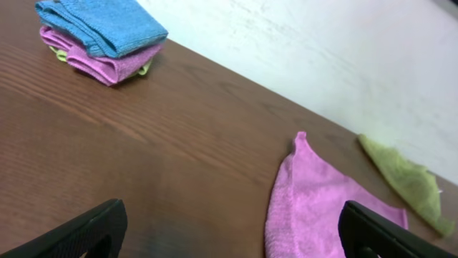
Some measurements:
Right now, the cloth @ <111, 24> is 32.9 cm from the gripper tips.
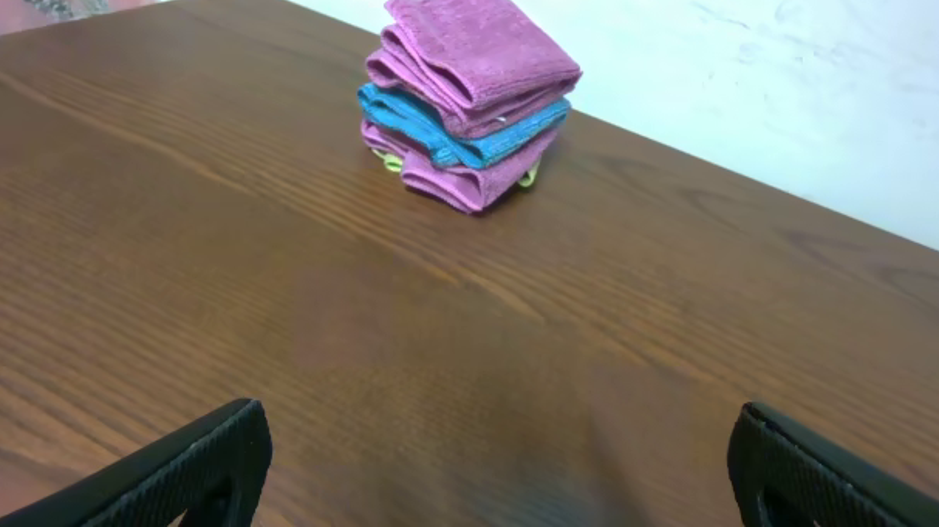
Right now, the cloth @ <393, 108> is 31.5 cm from the gripper tips.
